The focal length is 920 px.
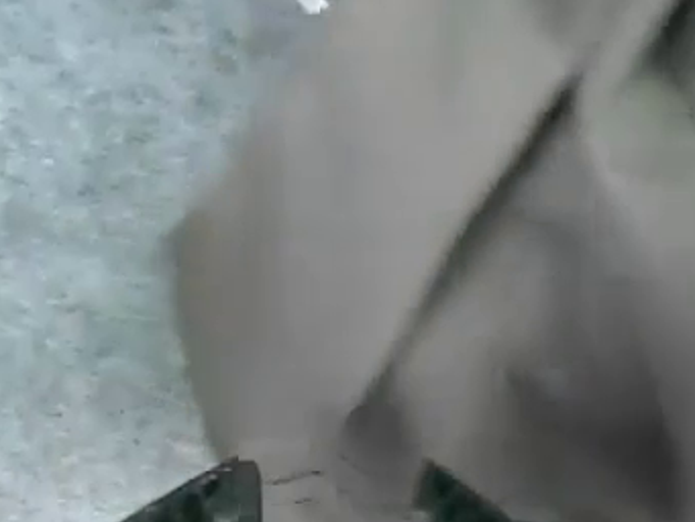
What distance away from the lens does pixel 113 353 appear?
0.570ft

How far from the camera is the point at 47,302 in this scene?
170mm

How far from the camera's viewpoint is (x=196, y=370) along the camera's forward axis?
175 millimetres

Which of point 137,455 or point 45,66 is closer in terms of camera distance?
point 45,66

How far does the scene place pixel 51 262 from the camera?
0.17 meters

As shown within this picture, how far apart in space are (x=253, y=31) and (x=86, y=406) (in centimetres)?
7.8

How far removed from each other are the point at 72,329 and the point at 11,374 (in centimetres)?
1.5

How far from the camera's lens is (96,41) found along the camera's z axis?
0.517 ft

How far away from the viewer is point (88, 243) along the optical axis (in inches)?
6.58

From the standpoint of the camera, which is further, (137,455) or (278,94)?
(137,455)

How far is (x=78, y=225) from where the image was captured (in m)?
0.17

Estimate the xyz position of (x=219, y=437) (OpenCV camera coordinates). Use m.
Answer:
(-0.025, 0.035, 0.179)

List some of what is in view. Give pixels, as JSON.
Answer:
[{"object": "olive shirt", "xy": [567, 262]}]

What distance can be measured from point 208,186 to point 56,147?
0.089 ft

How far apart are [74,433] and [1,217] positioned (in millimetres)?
45

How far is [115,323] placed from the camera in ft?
0.56

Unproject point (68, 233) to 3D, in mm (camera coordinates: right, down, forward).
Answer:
(-51, -5, 166)
